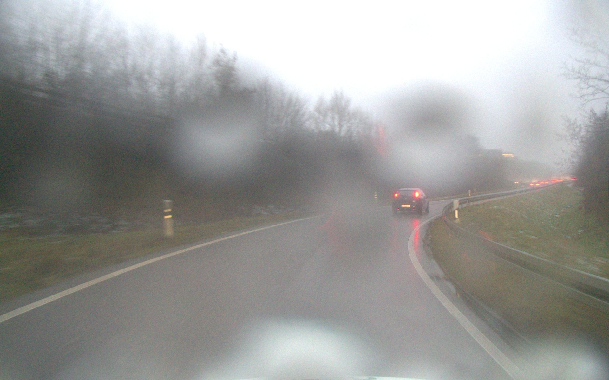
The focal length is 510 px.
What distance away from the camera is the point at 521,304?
20.9 ft

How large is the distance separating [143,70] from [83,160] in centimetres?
1155

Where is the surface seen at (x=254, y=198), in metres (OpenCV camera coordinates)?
(-3.63, 0.71, 34.00)

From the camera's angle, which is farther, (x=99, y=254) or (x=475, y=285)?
(x=99, y=254)

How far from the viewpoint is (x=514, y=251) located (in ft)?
32.0

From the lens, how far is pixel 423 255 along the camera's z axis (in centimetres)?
1202

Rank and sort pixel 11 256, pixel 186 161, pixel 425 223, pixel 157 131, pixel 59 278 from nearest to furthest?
pixel 59 278 → pixel 11 256 → pixel 425 223 → pixel 157 131 → pixel 186 161

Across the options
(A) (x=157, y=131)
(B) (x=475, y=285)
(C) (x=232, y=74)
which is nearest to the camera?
(B) (x=475, y=285)

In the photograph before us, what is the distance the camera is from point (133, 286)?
701 centimetres

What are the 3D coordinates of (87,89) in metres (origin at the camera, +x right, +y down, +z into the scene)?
(-8.69, -3.64, 20.04)

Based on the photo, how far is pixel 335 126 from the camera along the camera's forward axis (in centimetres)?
4886

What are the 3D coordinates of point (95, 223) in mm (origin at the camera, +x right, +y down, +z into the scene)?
(-7566, 1244, 18138)

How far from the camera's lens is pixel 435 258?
12.6 metres

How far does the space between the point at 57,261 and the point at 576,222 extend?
30012mm

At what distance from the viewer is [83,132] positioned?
19896 millimetres

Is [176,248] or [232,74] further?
[232,74]

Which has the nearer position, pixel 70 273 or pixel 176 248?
pixel 70 273

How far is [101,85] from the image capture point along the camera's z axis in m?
20.5

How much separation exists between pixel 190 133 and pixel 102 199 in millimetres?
8162

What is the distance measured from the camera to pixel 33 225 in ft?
51.1

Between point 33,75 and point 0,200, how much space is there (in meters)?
5.34

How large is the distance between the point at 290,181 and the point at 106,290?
35.0 meters

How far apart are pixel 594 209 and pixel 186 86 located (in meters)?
24.9
